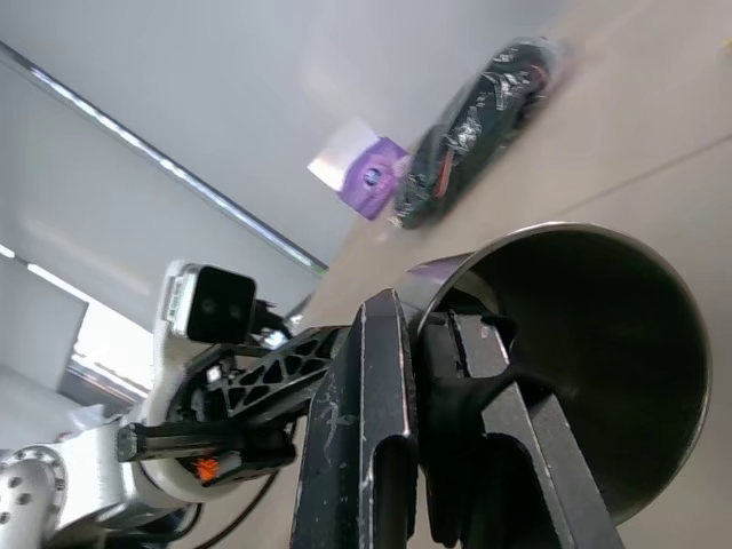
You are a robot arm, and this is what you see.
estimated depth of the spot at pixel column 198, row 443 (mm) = 176
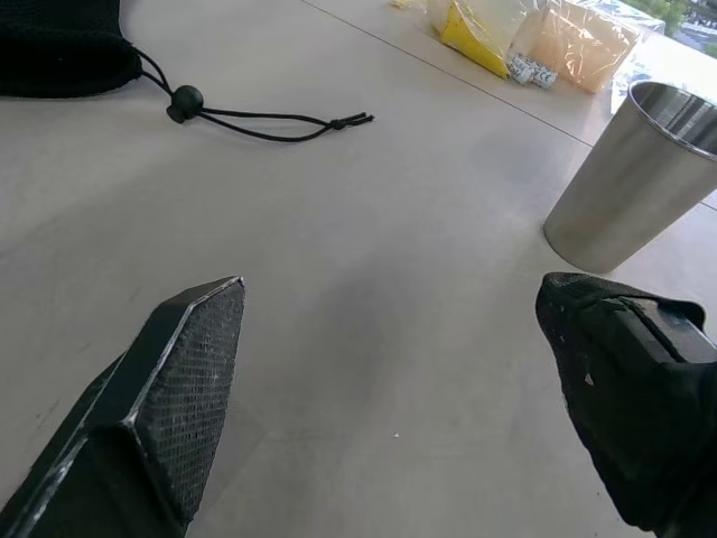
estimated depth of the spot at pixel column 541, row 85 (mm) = 364
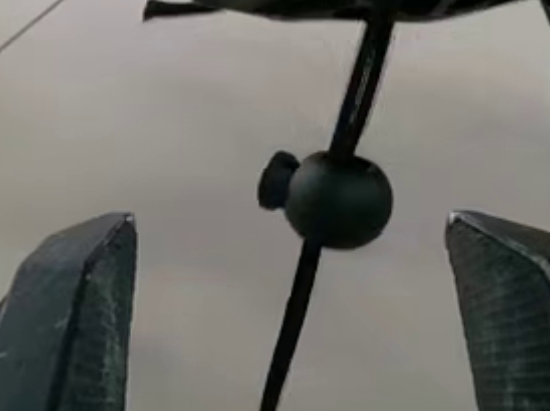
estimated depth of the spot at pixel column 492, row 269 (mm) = 90
